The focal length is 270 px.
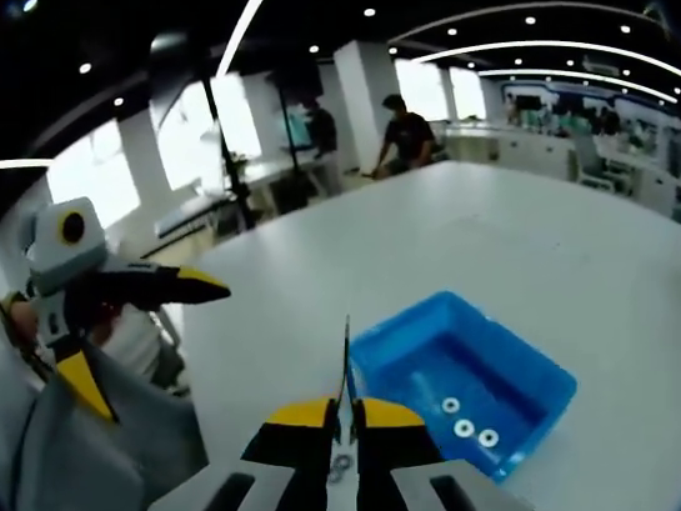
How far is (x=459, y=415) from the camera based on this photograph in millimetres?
179

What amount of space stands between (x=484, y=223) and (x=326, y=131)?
2086 mm

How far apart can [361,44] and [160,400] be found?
4.298m

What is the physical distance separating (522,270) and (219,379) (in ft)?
1.470

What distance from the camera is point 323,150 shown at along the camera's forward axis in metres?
2.194

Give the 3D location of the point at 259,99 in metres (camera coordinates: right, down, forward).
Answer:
(-1.310, -2.544, 3.604)

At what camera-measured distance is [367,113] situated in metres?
3.496

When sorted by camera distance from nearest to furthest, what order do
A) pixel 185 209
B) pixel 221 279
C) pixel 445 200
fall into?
pixel 221 279 < pixel 445 200 < pixel 185 209

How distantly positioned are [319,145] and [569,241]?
6.698 feet

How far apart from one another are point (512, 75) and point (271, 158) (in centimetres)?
574.7

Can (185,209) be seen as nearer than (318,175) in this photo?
Yes

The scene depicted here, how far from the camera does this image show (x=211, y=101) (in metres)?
0.735

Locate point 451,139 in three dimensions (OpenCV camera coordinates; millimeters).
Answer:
(1417, -1511, 2955)

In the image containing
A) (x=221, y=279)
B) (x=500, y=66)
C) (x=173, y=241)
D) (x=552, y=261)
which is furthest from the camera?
(x=500, y=66)

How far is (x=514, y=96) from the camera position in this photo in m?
3.603

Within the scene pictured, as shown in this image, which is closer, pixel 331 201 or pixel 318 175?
pixel 331 201

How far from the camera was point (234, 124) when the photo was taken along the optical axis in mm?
3546

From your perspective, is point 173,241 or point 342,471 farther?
point 173,241

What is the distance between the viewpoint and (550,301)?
0.262m

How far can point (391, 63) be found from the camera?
3.286 meters

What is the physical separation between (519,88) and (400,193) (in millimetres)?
6390

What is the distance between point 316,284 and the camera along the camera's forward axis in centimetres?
42.1

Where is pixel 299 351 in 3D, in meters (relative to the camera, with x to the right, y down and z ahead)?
(-0.049, 0.114, 0.296)
